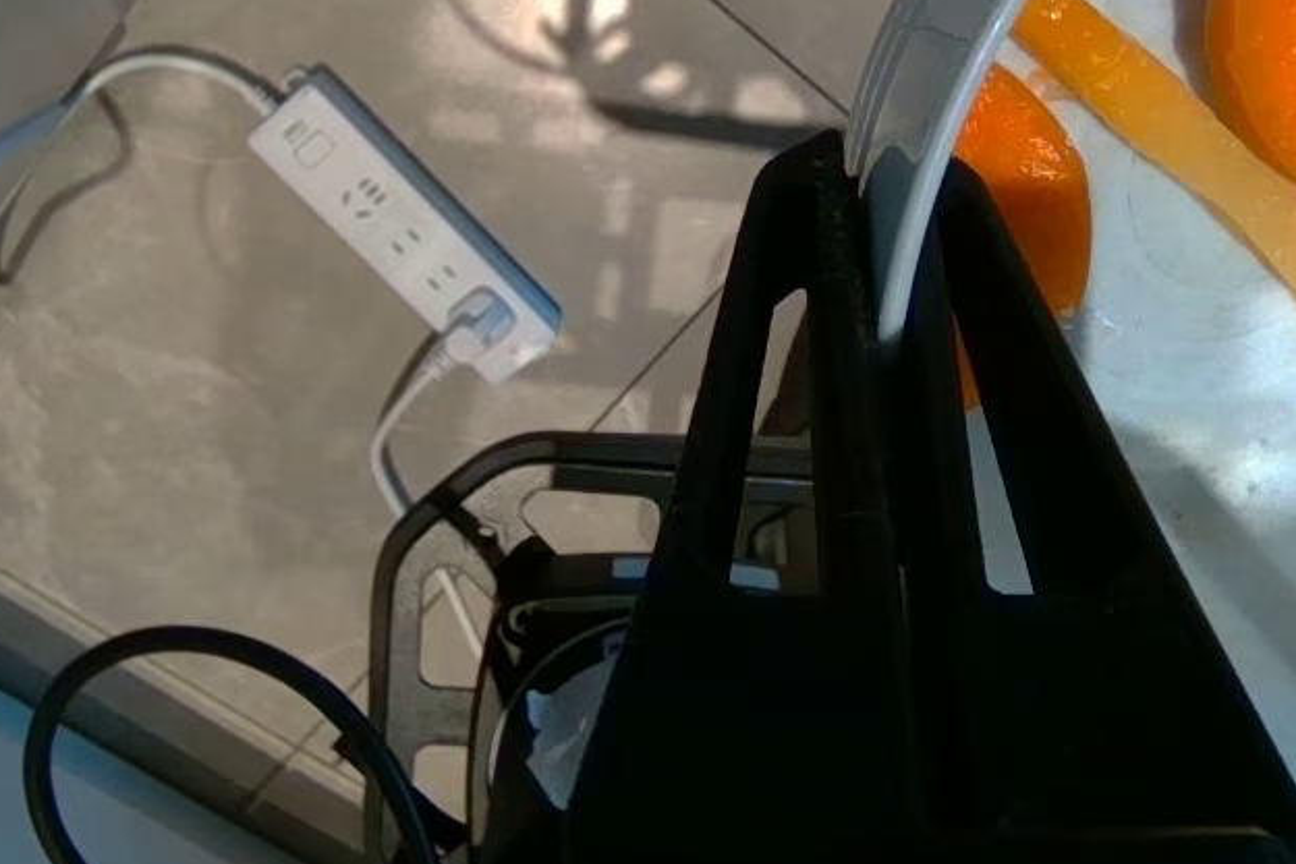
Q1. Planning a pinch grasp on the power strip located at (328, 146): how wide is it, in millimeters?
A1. 64 mm

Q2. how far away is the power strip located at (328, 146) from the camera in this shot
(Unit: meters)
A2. 0.780 m

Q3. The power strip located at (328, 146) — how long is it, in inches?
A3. 8.2 in

